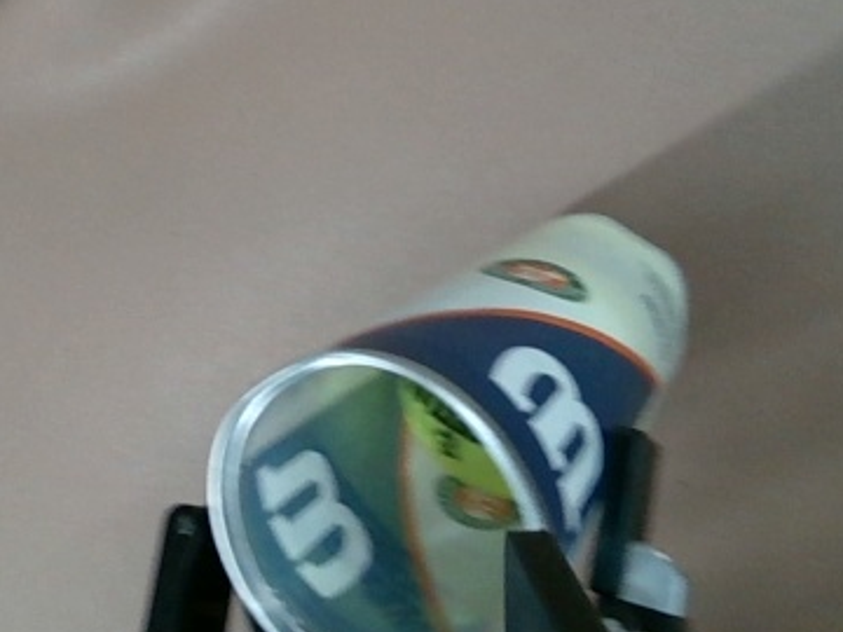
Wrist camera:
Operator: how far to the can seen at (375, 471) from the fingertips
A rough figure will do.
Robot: approx. 4 cm
